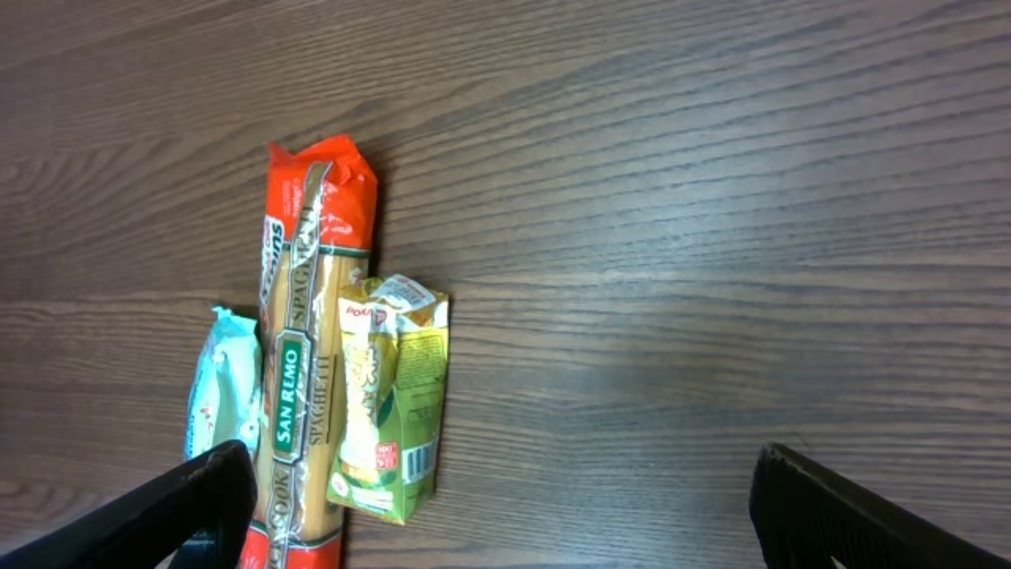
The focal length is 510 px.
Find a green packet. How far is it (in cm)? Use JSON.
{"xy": [395, 313], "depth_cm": 28.3}
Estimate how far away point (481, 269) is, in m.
0.309
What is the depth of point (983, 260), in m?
0.231
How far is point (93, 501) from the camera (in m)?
0.423
